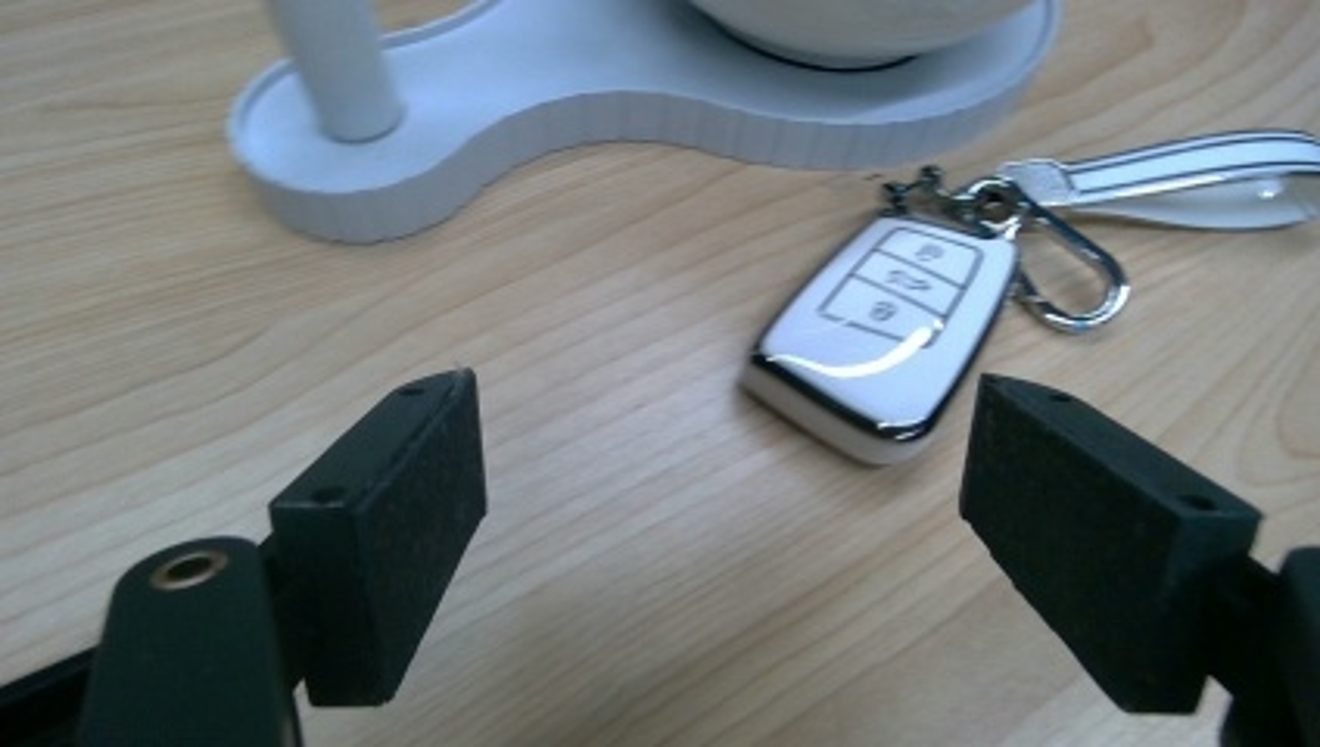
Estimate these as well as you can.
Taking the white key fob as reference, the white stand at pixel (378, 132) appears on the left side in the photo.
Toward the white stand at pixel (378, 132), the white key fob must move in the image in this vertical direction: up.
